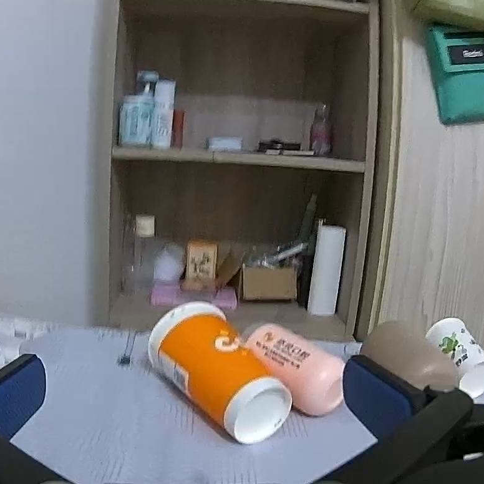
the orange cup seen at x=195, y=348 grip opening - 6.6 cm
the orange cup seen at x=195, y=348 distance from the pink cup seen at x=313, y=373 - 11.0 cm
